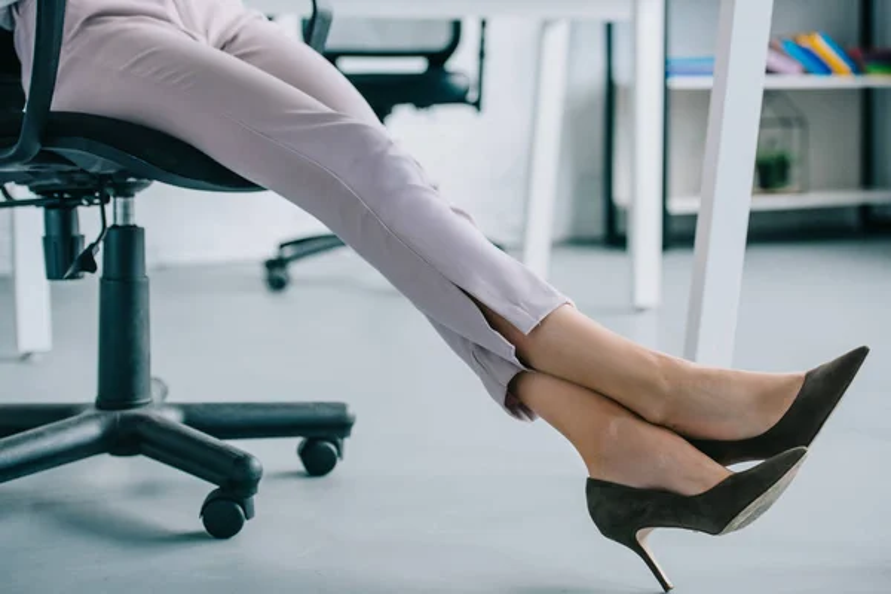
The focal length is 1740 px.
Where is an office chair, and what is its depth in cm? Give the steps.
Location: (388, 94)
Edge pixels: (269, 287), (435, 23)
Size in the image = √((435 − 269)² + (287 − 23)²) = 312 px
Actual size ≈ 66.5 cm
Distance from the camera = focal length × actual size / size in the image = 1740 × 66.5 / 312 = 370.9 cm
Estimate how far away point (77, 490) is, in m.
2.26
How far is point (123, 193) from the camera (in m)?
2.22
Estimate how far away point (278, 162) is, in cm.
203.4
